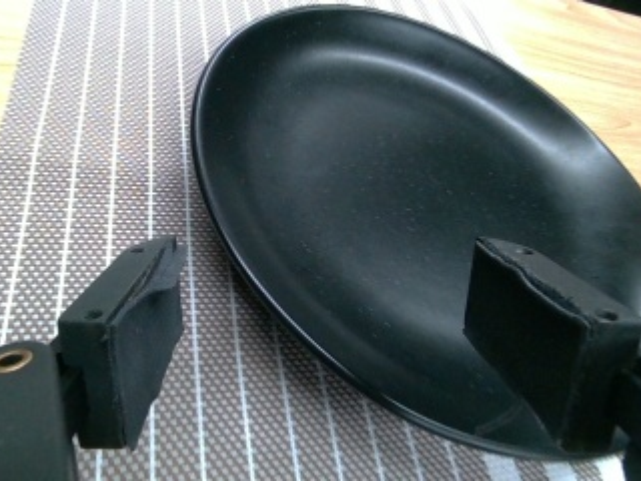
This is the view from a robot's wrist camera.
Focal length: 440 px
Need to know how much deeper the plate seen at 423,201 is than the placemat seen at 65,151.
4.4 centimeters

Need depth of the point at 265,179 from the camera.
15.9 centimeters

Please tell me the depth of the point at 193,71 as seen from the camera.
19.6 centimeters

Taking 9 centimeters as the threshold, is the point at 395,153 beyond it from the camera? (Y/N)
Y

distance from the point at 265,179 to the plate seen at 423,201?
7.3 centimeters

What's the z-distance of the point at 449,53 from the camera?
23.8 centimeters

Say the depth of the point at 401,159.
20.2 centimeters

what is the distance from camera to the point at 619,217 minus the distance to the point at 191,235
6.6 centimeters

